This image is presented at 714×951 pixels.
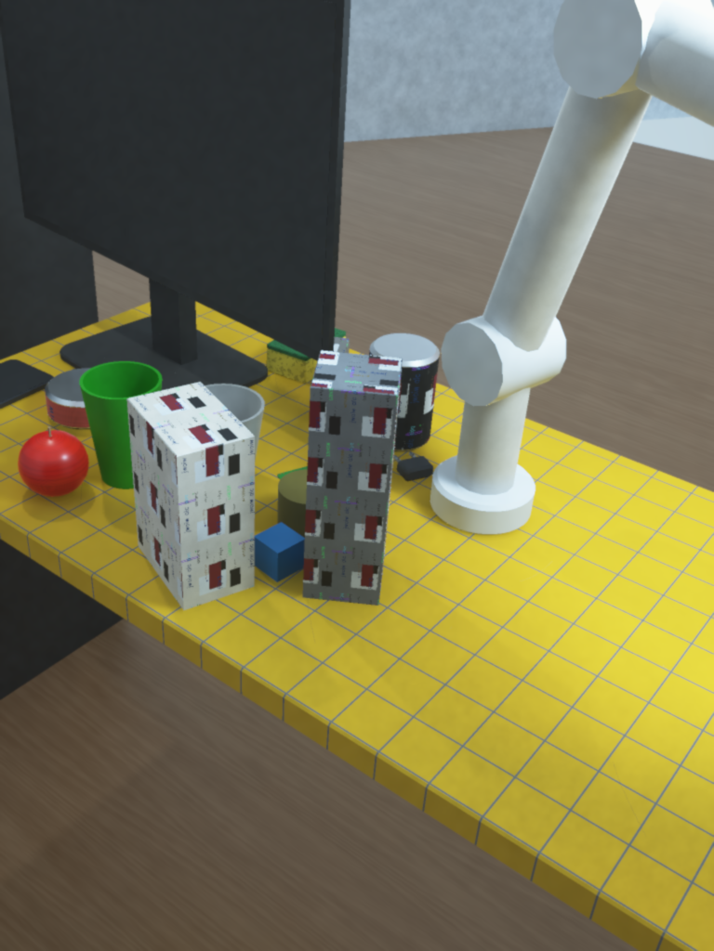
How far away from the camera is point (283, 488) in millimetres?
950

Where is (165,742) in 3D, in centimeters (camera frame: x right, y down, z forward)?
(-32.7, 45.5, 171.9)

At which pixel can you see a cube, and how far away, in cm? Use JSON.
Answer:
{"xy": [279, 552], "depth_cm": 88.4}

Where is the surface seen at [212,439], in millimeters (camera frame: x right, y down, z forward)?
(-114, -28, 798)

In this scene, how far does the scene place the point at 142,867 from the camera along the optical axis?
1.516 meters

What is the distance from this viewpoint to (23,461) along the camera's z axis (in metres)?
0.959

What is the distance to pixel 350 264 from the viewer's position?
3.573 metres

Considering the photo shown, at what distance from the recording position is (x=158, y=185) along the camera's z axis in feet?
3.593

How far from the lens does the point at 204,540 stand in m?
0.834

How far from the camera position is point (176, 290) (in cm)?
114.6

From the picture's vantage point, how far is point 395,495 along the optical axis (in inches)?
40.41

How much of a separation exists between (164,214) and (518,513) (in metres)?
0.507

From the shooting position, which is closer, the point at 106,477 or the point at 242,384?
the point at 106,477

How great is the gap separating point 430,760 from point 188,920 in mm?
879

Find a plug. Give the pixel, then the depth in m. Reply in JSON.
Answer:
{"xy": [414, 467], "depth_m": 1.043}

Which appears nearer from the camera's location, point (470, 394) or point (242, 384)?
point (470, 394)

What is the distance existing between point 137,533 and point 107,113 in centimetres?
48.5

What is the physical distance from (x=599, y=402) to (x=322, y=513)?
2.123 metres

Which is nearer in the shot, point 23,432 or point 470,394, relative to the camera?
point 470,394
